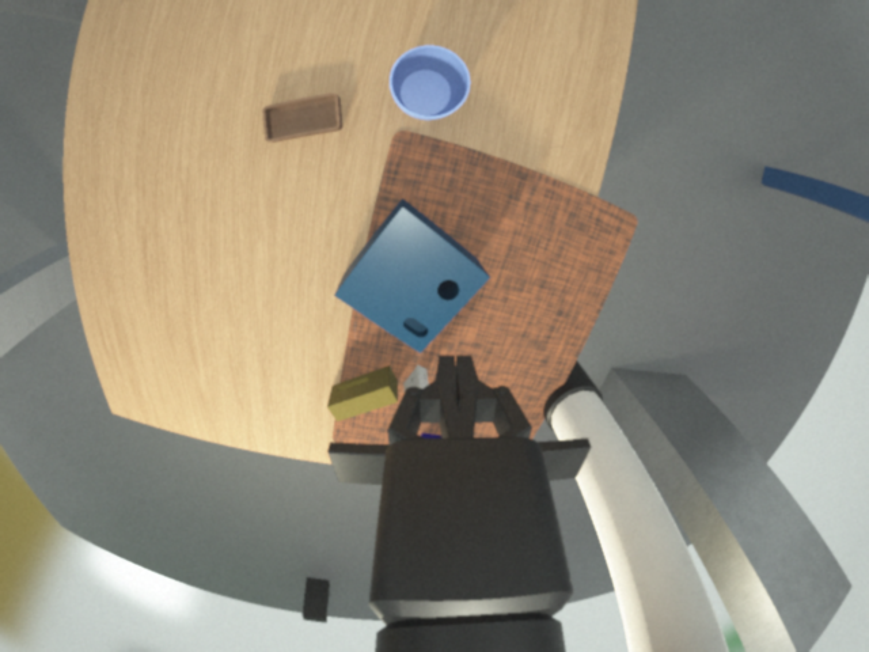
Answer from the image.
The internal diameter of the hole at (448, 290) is 2.0 cm.
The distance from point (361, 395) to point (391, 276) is 15.3 cm.
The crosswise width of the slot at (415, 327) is 1.4 cm.
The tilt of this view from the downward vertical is 28°.
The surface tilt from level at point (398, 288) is 0°.
